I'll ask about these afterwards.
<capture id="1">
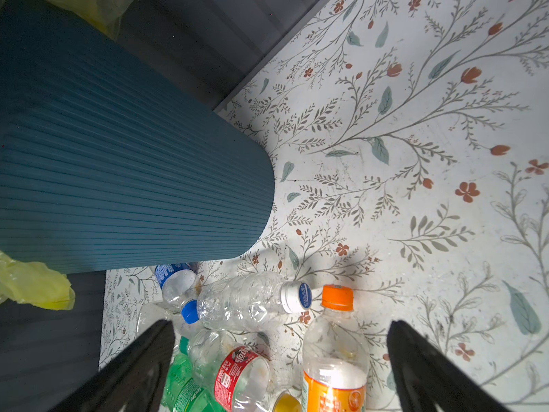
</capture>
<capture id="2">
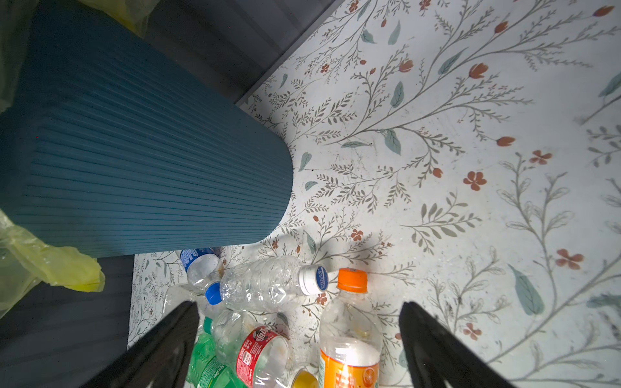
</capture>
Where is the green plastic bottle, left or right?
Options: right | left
left
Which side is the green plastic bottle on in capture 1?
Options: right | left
left
